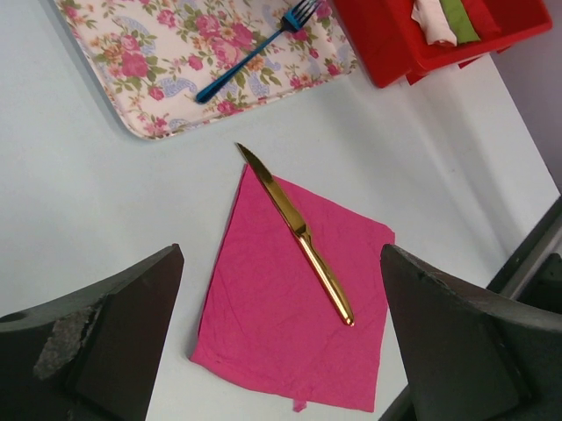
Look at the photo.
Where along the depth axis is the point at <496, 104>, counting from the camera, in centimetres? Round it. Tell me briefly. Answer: The point at <496, 104> has a depth from the camera of 61 centimetres.
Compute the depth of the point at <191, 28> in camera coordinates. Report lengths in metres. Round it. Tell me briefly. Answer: The point at <191, 28> lies at roughly 0.34 metres from the camera.
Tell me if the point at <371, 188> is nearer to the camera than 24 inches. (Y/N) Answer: Y
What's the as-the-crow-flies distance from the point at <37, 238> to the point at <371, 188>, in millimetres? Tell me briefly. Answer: Taking depth into account, the point at <37, 238> and the point at <371, 188> are 335 millimetres apart.
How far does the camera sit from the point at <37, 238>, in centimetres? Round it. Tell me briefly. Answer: The range from the camera to the point at <37, 238> is 25 centimetres.
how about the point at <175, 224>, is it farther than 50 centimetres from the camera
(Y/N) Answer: N
